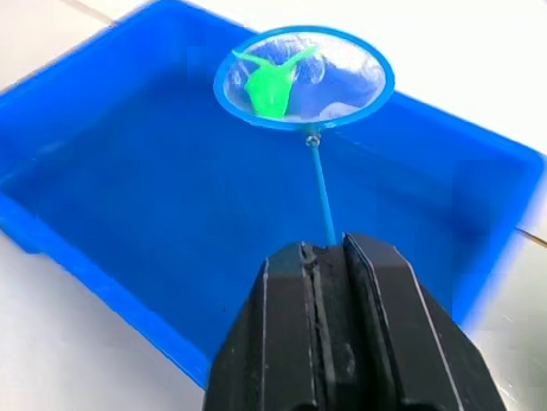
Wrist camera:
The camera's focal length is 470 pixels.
Estimate the distance from the camera to the green fish seen at x=269, y=83. Report lengths in millimetres. Return JSON. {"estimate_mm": 201}
Estimate the distance from the camera to the point at x=368, y=110. Report lengths in millimetres. Return JSON. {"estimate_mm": 192}
Estimate the distance from the camera to the point at x=62, y=336. Report lengths in millimetres. Return JSON. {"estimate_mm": 282}
Estimate the distance from the camera to the point at x=89, y=7. Report lengths in millimetres. Return JSON. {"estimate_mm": 517}
Estimate the distance from the camera to the point at x=34, y=110. Report lengths in millimetres. Return JSON. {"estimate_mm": 318}
Estimate the distance from the camera to the point at x=304, y=46. Report lengths in millimetres. Return JSON. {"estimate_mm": 209}
Not the pixel distance, the real one: how far is the green fish seen at x=269, y=83 from the point at x=304, y=46? Report lengths in millimetres. Return JSON. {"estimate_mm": 26}
distance from camera to the point at x=298, y=104? Report lengths in millimetres. Return JSON. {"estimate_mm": 198}
